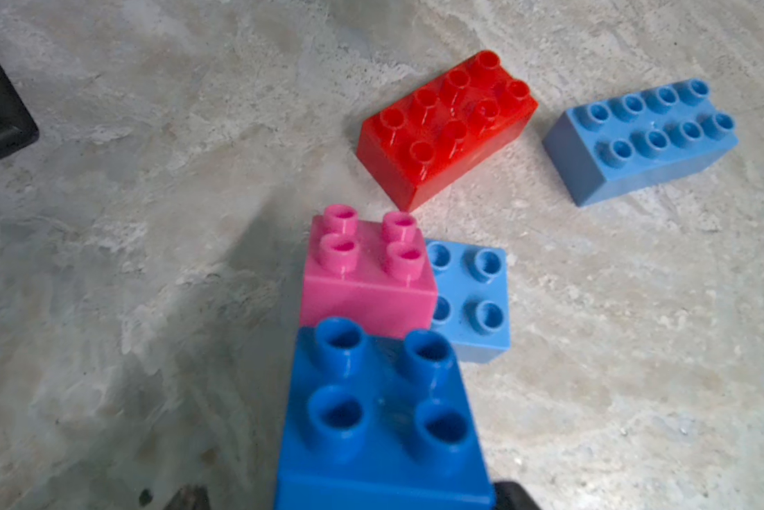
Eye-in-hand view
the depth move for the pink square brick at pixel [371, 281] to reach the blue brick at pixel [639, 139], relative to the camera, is farther
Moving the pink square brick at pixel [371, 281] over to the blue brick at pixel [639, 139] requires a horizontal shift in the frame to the right.
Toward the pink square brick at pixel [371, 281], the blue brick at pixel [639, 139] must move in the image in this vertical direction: down.
